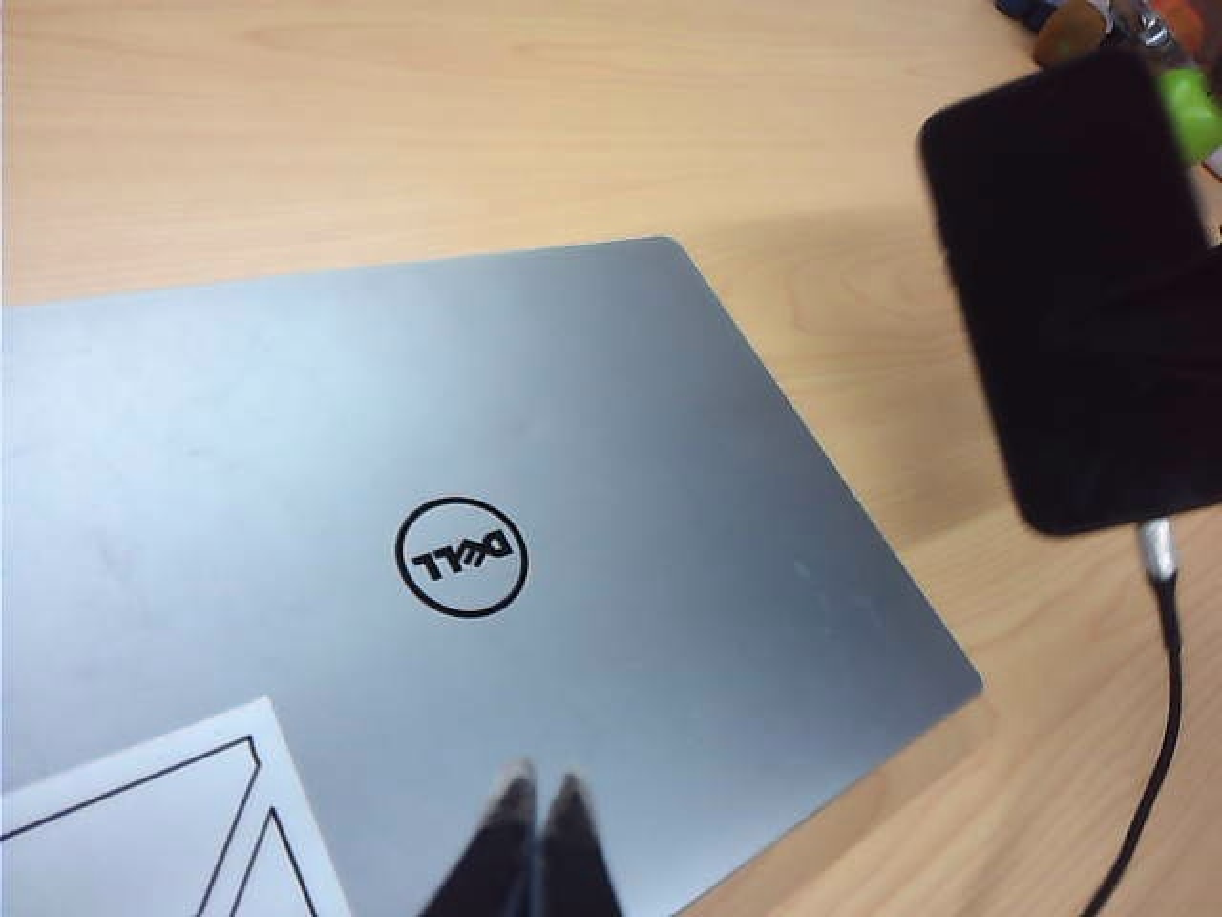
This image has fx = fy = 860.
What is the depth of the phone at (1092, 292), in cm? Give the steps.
Real size ≈ 16.2 cm
Edges: (1031, 76), (1157, 517)
Size in pixels = √((1157 - 1031)² + (517 - 76)²) = 459 px
Distance from the camera = focal length × real size / size in pixels = 860 × 16.2 / 459 = 30.4 cm
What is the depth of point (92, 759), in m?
0.19
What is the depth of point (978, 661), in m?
0.35
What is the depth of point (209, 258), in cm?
30.7
